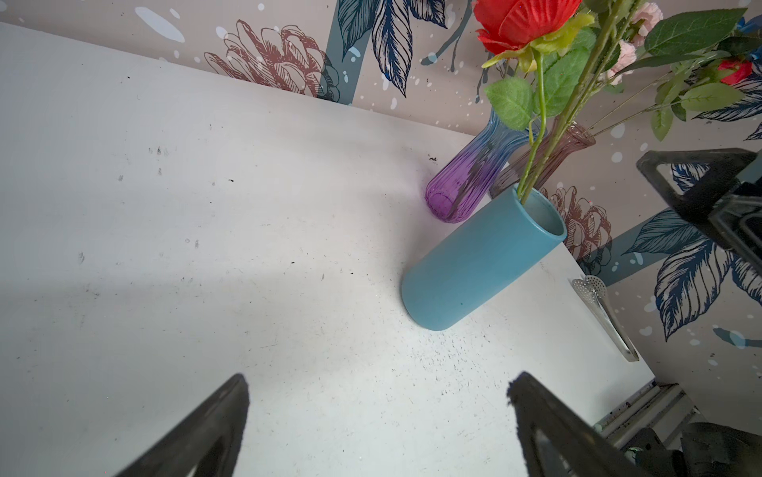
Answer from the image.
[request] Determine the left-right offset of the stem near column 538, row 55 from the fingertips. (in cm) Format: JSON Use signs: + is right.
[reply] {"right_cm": 13.4}
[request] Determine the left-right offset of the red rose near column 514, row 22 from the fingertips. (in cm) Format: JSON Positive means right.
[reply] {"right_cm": 11.0}
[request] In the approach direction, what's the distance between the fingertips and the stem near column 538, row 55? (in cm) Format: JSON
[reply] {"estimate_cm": 19.5}
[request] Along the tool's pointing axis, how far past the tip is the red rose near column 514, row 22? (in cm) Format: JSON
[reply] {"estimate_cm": 19.6}
